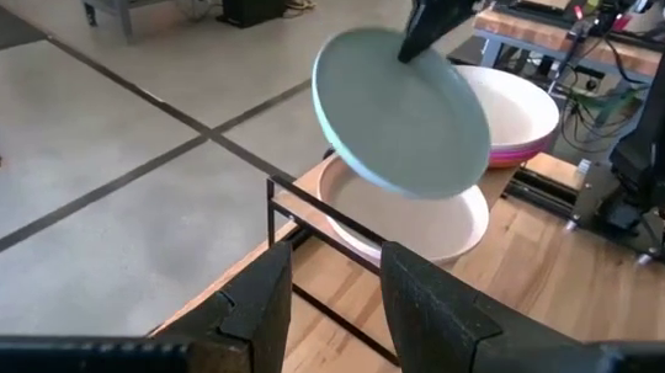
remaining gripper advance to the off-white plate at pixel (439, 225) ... 300 mm
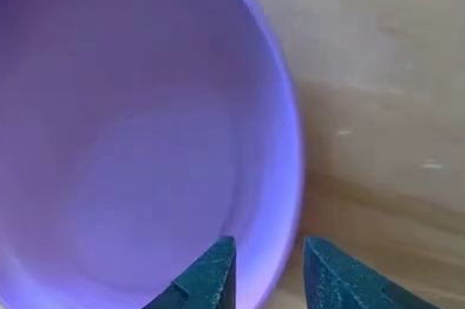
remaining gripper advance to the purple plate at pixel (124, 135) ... 90 mm
